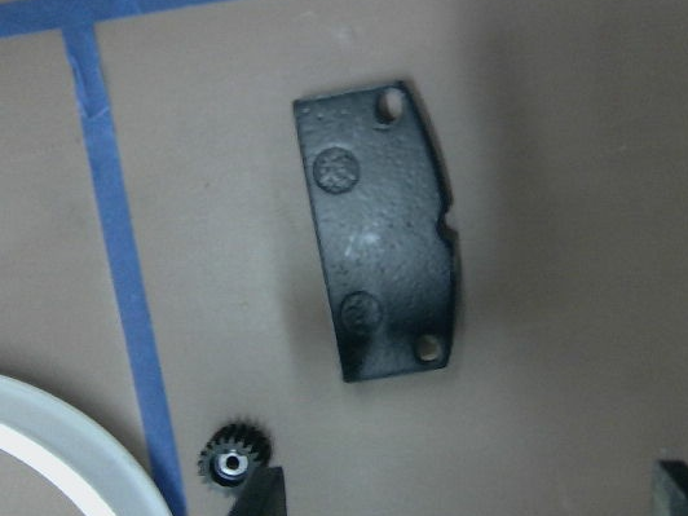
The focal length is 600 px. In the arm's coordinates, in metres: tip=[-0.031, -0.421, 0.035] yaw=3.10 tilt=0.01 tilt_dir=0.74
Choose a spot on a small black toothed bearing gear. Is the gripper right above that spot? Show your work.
Small black toothed bearing gear: at (237, 450)
Going straight down, the gripper lands at: (456, 416)
Offset right in the picture ≈ -0.074 m
Offset up in the picture ≈ -0.008 m
Picture right, in the arm's axes = (cos(yaw), sin(yaw)) = (cos(3.10), sin(3.10)) = (-0.999, 0.042)
Picture up, in the arm's axes = (-sin(yaw), cos(yaw)) = (-0.042, -0.999)
Move = offset right × picture right + offset up × picture up = -0.074 × (-0.999, 0.042) + (-0.008) × (-0.042, -0.999) = (0.074, 0.005) m
Goal = tip + move = (-0.031, -0.421) + (0.074, 0.005) = (0.043, -0.416) m
Length of the move = √(0.074² + 0.005²) = 0.074 m
Lined up (within 0.02 m)? 0.074 ≥ 0.02, so no
